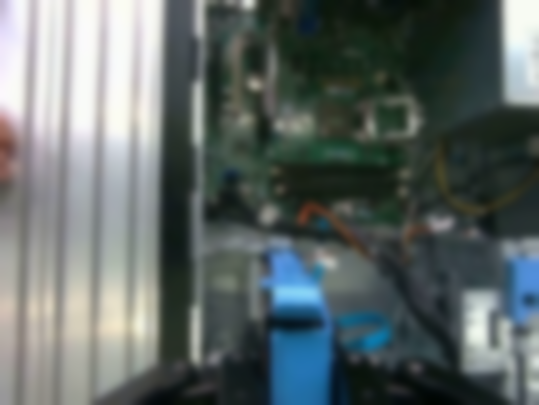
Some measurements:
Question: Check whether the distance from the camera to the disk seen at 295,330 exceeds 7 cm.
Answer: Yes.

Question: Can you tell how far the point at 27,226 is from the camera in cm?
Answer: 38

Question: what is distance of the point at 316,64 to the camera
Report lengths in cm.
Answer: 39

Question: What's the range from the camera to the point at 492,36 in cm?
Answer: 27

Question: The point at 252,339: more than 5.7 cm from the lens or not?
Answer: Yes.

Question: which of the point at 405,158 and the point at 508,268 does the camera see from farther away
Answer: point at 405,158

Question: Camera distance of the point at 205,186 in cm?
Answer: 37

